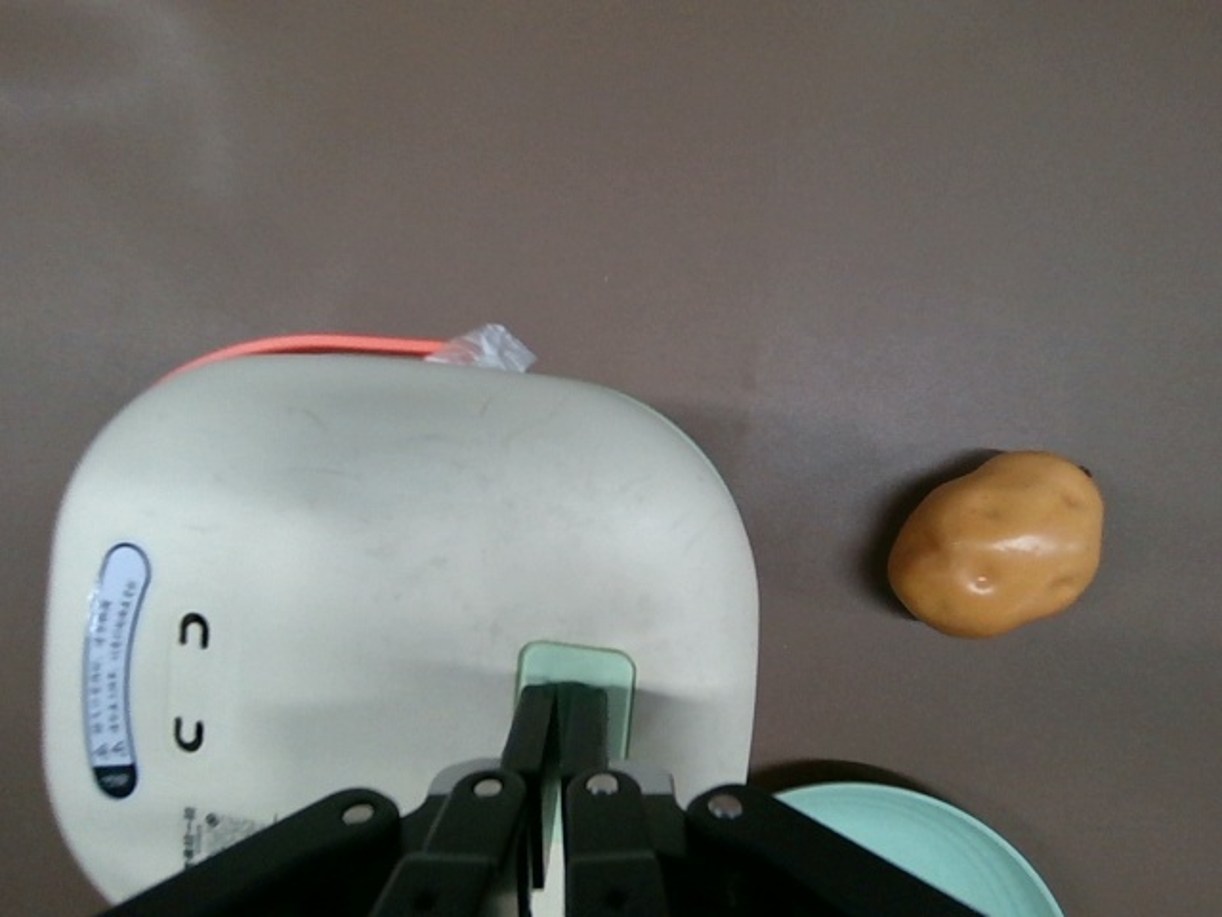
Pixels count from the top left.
How far into the scene is the lid, counting from the camera?
Answer: about 17.0 cm
Jaw opening for the potato?
Answer: about 8.8 cm
Which of these two is further from the camera: the potato, the pale green button?
Answer: the potato
